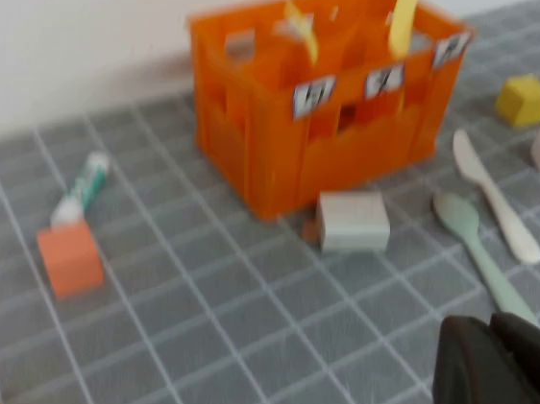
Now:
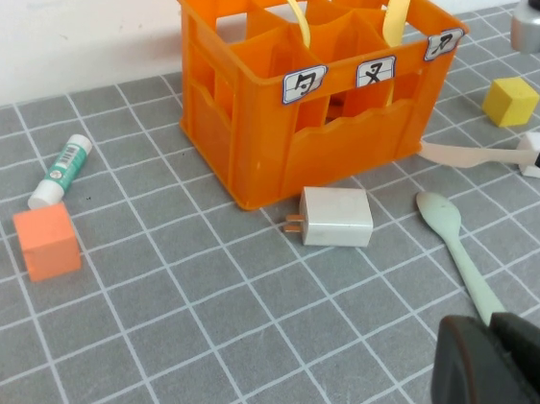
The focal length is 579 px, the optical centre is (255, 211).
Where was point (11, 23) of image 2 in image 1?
[28, 49]
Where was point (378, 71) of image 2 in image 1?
[387, 79]
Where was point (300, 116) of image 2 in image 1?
[312, 128]
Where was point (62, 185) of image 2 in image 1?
[83, 203]
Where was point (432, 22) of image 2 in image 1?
[439, 28]
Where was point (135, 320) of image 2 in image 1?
[159, 330]
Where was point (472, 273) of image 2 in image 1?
[492, 270]
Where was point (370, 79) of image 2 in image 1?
[379, 87]
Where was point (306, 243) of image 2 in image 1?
[324, 247]
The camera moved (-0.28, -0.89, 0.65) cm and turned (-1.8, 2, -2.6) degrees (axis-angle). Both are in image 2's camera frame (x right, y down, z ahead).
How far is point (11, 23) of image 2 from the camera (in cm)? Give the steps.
Same point in image 1: (28, 49)
Lens distortion: small
Corrected for the turn = (28, 49) rotated by (1.8, -2, 2.6) degrees = (10, 16)
Disparity in y = 16 - 23 = -7 px, too small to triangulate
Depth ≈ 52.8 cm
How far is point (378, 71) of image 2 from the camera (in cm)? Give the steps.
Same point in image 1: (387, 79)
Lens distortion: small
Corrected for the turn = (387, 79) rotated by (1.8, -2, 2.6) degrees = (373, 66)
Disparity in x = 373 - 378 = -5 px, too small to triangulate
Depth ≈ 46.0 cm
